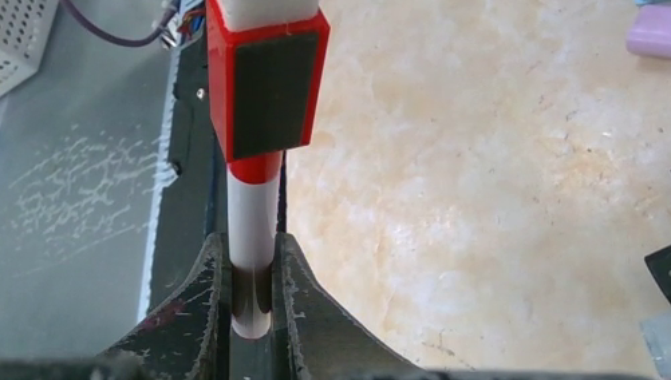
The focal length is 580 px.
Along the optical axis, the spot at (x=24, y=28) is offset behind the spot at (x=560, y=316) by 459 mm.
The spot at (x=450, y=181) lies at roughly 323 mm from the camera.
The estimated depth of the spot at (x=492, y=348) from the camera is 275 mm.
Straight-line distance, the spot at (x=492, y=348) to the spot at (x=584, y=115): 122 mm.
